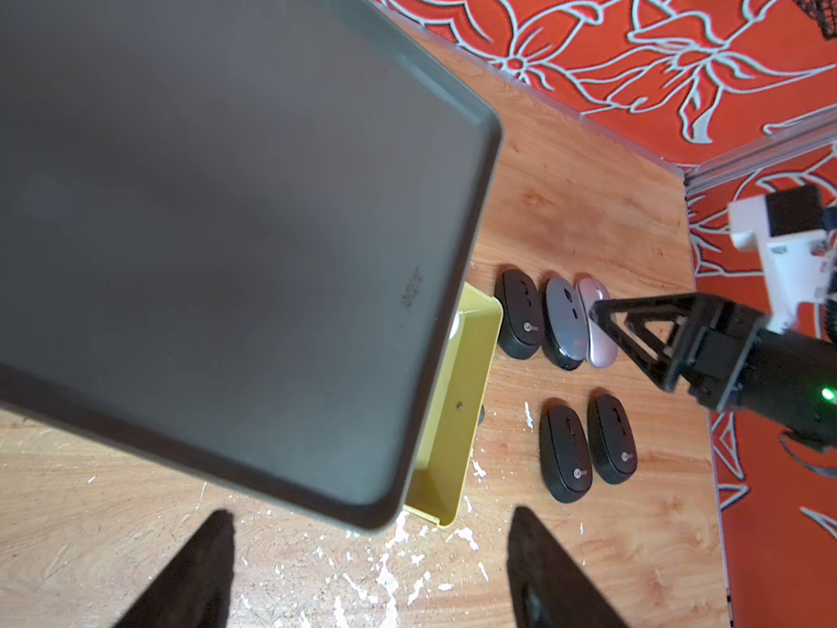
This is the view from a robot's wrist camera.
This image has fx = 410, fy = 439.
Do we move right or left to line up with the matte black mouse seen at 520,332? With respect to the fingers, the matte black mouse seen at 520,332 is located on the right.
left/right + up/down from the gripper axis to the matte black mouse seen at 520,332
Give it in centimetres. The alignment correction needed for the matte black mouse seen at 520,332 in the gripper frame is 17.0 cm to the right and 15.3 cm down.
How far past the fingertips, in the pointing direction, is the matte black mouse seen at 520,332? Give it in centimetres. The remaining forward travel before the fingers are even with the matte black mouse seen at 520,332 is 33.2 cm.
